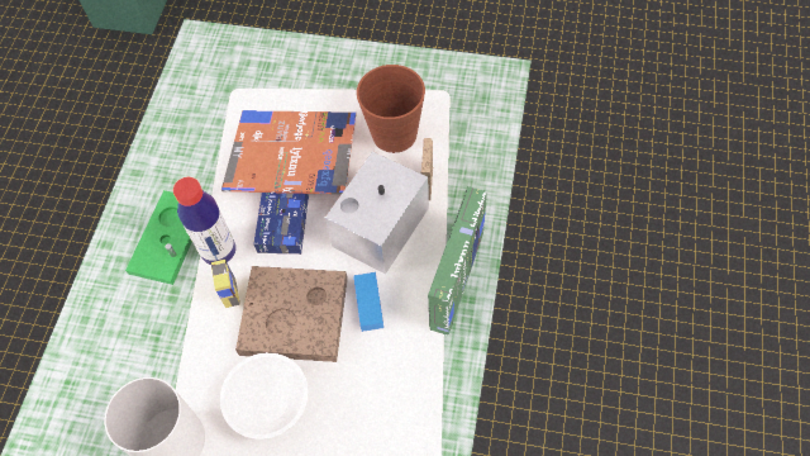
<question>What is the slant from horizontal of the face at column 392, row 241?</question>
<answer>~89 deg.</answer>
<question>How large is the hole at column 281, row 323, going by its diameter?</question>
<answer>~3.7 cm.</answer>
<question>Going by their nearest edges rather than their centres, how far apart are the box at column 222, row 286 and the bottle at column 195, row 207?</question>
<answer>~2.5 cm.</answer>
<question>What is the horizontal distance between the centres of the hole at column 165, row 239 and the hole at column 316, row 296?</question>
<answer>~21.7 cm.</answer>
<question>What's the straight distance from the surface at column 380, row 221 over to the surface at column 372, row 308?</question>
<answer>~10.4 cm.</answer>
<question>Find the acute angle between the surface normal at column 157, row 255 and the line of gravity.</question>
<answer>~0 deg.</answer>
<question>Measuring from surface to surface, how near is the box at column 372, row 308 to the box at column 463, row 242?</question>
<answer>~5.4 cm.</answer>
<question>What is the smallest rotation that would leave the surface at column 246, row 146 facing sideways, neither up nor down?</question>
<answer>~80 deg.</answer>
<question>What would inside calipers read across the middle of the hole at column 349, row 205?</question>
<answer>~2.2 cm.</answer>
